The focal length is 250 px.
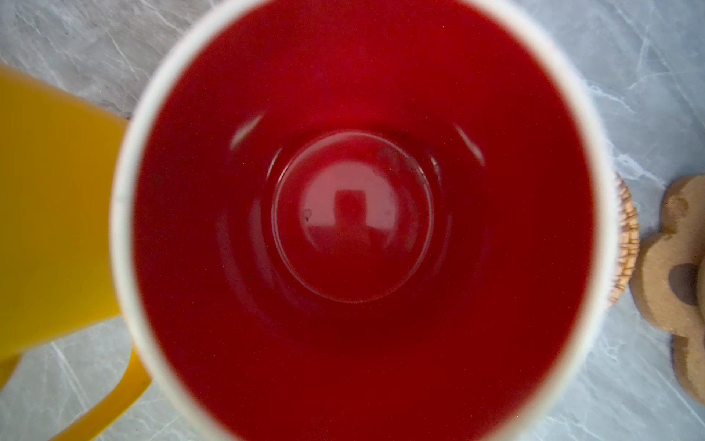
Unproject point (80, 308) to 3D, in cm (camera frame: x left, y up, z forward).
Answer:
(7.8, -2.6, 7.4)

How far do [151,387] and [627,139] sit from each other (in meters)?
0.318

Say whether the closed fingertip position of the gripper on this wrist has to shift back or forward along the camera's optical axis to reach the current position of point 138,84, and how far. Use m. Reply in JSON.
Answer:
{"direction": "forward", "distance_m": 0.069}

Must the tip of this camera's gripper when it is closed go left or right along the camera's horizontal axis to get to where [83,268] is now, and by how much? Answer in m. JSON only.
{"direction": "left", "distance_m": 0.070}

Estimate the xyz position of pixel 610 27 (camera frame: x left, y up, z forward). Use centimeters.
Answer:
(-15.8, 10.4, 14.7)

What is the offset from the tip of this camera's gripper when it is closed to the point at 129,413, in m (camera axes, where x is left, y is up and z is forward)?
(0.133, -0.065, 0.061)

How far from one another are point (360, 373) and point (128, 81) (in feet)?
0.700

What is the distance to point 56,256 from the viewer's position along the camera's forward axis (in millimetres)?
60

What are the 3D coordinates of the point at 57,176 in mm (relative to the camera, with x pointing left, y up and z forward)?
(70, 9, 60)

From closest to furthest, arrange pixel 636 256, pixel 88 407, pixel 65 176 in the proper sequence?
pixel 65 176 < pixel 636 256 < pixel 88 407

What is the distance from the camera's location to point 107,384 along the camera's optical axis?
0.157 meters

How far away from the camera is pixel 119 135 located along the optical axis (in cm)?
8.7

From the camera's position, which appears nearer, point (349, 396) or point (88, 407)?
point (349, 396)

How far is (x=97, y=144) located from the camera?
75mm

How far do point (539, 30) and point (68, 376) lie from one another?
356 millimetres

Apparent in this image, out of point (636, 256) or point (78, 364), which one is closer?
point (636, 256)

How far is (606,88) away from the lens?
0.145 metres

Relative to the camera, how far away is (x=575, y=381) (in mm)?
140

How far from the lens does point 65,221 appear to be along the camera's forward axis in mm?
62

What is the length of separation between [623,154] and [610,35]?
0.066 metres

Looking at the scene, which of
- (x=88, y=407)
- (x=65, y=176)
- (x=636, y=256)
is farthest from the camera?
(x=88, y=407)

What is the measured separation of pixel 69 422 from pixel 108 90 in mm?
201

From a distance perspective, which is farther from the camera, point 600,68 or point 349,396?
point 600,68

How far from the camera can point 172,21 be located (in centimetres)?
16.3

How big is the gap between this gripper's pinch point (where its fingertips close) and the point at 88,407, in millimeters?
184

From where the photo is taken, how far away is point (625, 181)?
0.143 metres
